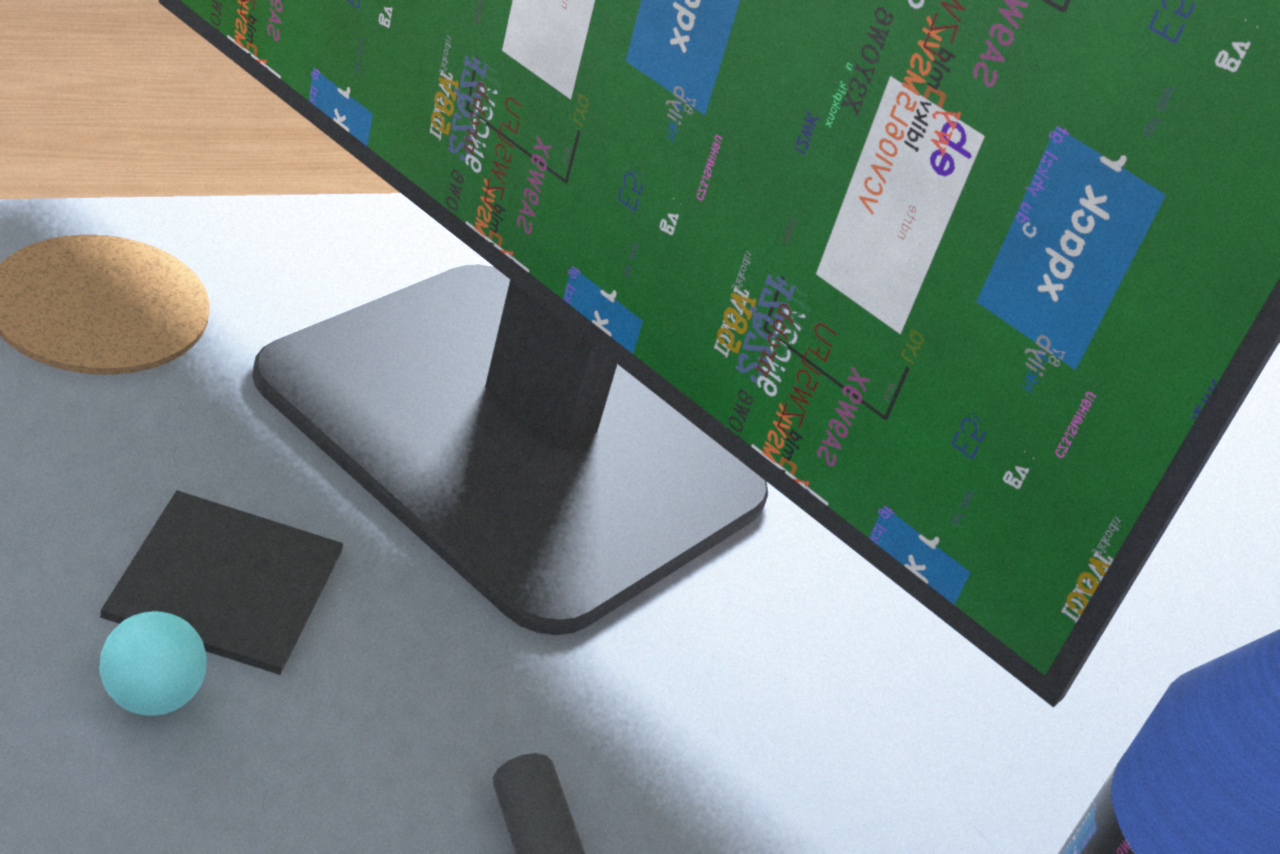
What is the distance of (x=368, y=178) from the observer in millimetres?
2109

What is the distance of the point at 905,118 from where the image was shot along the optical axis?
2.042 ft

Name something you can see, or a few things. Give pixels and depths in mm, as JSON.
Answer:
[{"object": "ball", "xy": [153, 663], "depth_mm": 653}, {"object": "coaster", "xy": [100, 304], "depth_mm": 846}]

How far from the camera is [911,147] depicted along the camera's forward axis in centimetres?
62.5

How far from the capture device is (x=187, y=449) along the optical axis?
791mm

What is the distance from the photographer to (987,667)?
809 millimetres

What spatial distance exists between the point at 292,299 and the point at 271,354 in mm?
59

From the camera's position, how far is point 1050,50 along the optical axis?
0.574m

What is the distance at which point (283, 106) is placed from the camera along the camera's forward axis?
218.3cm

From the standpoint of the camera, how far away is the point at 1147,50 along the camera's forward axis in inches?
21.71

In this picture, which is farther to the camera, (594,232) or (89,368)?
(89,368)

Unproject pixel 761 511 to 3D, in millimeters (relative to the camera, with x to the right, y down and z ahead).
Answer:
(59, 41, 846)

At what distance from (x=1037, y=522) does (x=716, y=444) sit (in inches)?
9.72

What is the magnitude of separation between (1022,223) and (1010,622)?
6.39 inches

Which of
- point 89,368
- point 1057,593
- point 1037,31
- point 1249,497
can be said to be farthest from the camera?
point 1249,497

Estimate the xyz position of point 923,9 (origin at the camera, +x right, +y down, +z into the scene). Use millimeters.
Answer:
(98, -144, 601)

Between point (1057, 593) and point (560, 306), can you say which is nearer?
point (1057, 593)

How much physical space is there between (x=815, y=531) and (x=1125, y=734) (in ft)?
0.565
